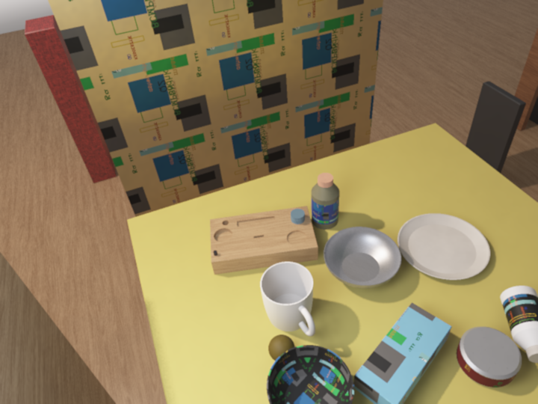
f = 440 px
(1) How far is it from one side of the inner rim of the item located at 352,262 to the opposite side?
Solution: 14 cm
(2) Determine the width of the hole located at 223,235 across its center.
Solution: 4 cm
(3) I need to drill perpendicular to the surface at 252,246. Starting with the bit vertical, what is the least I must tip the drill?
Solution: 0°
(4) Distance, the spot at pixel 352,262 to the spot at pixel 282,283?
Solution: 15 cm
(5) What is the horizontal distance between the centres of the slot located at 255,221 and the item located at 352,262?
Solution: 22 cm
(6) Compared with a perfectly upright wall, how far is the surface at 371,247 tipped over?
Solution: 57°
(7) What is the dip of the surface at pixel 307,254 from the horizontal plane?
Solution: 90°
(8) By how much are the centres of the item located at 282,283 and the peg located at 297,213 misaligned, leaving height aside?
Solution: 19 cm
